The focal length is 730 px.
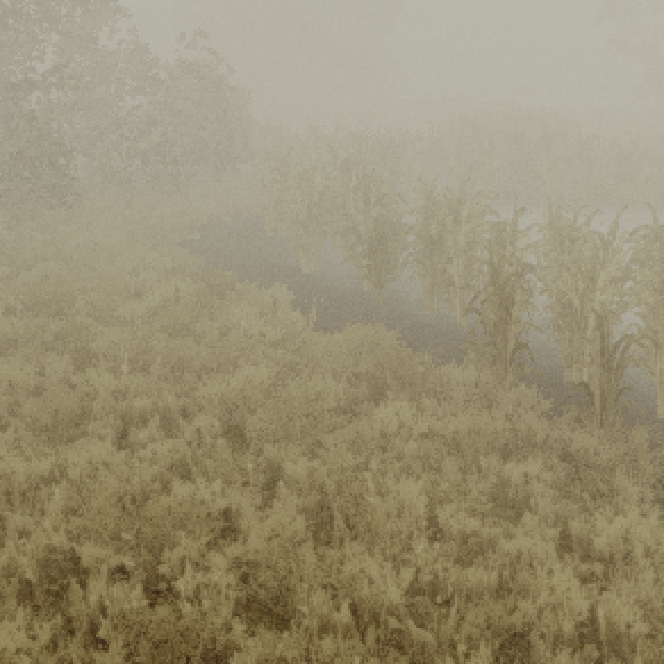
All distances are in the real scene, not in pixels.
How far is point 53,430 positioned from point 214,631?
344 centimetres

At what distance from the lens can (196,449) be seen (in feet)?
23.4

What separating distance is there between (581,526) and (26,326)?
7.50m

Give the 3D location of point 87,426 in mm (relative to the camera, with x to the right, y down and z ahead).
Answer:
(-2488, 900, 7442)

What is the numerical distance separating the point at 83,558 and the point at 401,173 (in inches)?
645

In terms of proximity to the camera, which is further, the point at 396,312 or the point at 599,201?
the point at 599,201

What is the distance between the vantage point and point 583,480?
7.13 meters

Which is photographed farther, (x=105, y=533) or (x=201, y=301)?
(x=201, y=301)

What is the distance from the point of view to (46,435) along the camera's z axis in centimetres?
718

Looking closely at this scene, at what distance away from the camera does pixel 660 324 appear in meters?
8.14

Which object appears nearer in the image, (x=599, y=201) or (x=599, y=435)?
(x=599, y=435)

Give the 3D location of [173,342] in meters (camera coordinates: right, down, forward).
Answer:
(-1.86, 0.07, 8.49)

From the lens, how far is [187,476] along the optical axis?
712 cm

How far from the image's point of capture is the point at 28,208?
640 inches

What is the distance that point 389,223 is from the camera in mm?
12883

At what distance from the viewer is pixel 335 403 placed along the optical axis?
7476 millimetres

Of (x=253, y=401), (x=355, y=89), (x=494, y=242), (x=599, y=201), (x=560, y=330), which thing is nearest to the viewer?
(x=253, y=401)

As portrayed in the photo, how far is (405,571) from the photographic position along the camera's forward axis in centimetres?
537

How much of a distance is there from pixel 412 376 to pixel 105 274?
5381mm

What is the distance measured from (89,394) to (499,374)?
442 centimetres

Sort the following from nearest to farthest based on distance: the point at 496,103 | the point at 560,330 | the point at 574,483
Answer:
the point at 574,483 → the point at 560,330 → the point at 496,103
